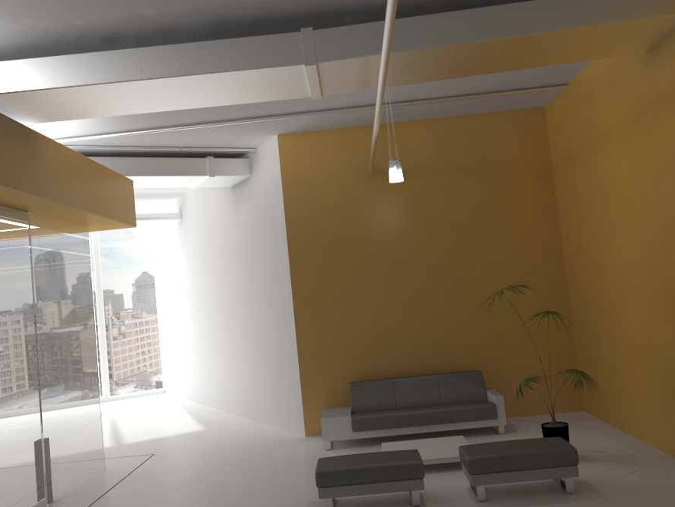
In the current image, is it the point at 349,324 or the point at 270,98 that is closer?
the point at 270,98

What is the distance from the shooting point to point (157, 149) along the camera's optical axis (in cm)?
1028

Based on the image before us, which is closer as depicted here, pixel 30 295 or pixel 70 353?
pixel 30 295

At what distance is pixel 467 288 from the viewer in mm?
10048

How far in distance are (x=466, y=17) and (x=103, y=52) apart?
10.4ft

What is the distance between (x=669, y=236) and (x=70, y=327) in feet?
22.7

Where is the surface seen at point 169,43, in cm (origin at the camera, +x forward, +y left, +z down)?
(631, 157, -197)

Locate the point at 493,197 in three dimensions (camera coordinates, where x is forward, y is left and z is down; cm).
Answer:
(1011, -232, -83)

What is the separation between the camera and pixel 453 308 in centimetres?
1003

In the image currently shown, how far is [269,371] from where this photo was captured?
11.0 metres

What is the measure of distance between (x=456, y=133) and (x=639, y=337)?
405 centimetres

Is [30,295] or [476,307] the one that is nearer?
[30,295]

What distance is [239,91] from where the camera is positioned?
6.44 metres

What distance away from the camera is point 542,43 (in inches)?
239

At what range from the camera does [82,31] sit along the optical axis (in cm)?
586

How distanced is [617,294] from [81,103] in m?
6.32

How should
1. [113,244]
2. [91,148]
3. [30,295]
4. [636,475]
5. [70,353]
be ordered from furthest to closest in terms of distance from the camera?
[113,244]
[91,148]
[70,353]
[30,295]
[636,475]

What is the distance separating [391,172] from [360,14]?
230 centimetres

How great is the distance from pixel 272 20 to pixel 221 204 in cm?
689

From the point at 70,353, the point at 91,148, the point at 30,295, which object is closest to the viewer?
the point at 30,295

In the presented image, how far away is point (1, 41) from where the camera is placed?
19.3 feet

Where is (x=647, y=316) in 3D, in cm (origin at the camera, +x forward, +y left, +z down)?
(739, -334, 68)

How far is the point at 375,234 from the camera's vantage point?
33.2ft
